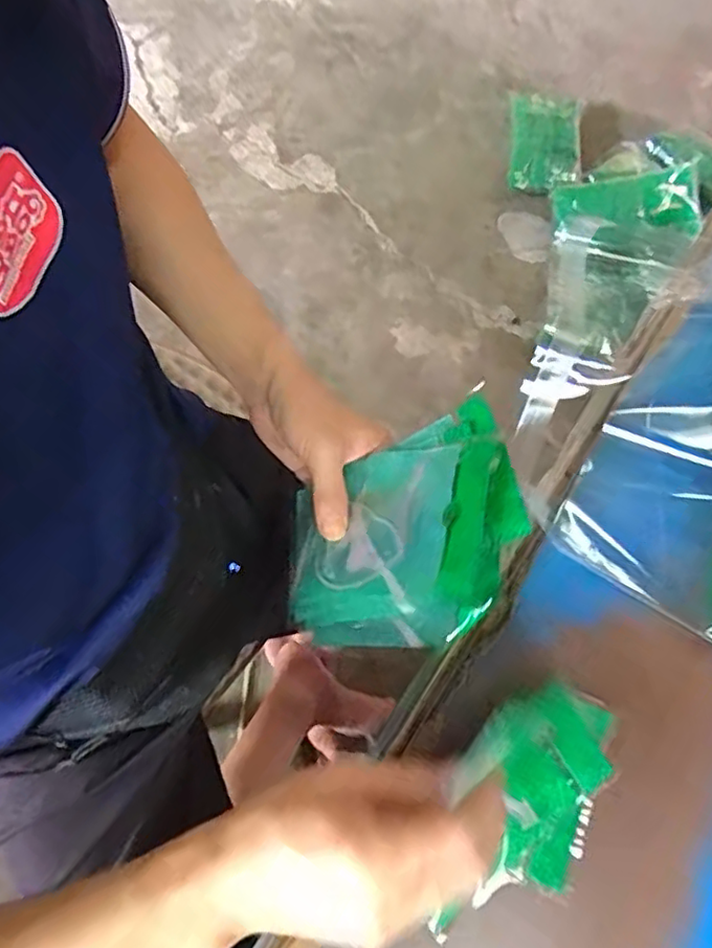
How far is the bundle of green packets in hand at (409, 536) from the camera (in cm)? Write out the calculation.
Edges: (437, 420), (435, 648)
Actual size ≈ 14.8 cm
Size in pixels = √((437 − 435)² + (648 − 420)²) = 228 px
Focal length ≈ 640 px
Depth = focal length × actual size / size in pixels = 640 × 14.8 / 228 = 41.5 cm
